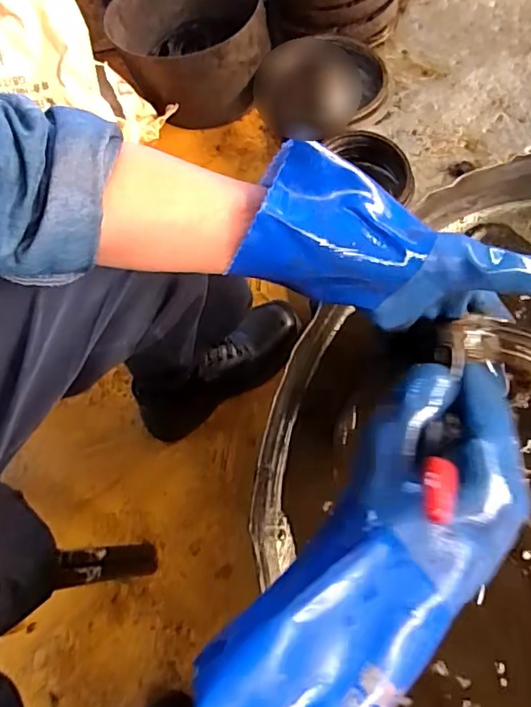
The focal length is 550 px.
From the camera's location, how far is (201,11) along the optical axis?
0.928 meters

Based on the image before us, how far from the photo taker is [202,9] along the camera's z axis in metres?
0.923

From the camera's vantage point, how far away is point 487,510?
29.0 cm

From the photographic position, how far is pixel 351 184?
0.321 meters

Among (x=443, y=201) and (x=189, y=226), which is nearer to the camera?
(x=189, y=226)

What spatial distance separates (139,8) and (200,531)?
2.749 feet

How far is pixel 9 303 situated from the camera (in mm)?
405

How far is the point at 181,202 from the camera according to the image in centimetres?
33.6

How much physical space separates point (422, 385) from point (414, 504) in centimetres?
7.0

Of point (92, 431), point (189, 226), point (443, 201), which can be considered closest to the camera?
point (189, 226)

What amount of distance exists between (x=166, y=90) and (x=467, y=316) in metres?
0.672

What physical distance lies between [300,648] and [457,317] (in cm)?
23.5

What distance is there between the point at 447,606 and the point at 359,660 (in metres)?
0.050

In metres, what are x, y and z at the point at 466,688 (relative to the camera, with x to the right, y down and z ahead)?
(0.136, 0.213, 0.408)

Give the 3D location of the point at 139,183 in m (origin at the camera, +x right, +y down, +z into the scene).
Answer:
(-0.079, -0.111, 0.332)

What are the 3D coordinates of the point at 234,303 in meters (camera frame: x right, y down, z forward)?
(-0.035, -0.072, 0.673)

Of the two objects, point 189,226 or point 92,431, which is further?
point 92,431

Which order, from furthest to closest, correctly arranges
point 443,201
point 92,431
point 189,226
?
point 92,431, point 443,201, point 189,226

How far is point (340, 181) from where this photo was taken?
12.61 inches

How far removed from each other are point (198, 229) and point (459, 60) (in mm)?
802

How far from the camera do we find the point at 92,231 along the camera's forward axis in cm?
33.0

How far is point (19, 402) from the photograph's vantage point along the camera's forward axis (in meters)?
0.442
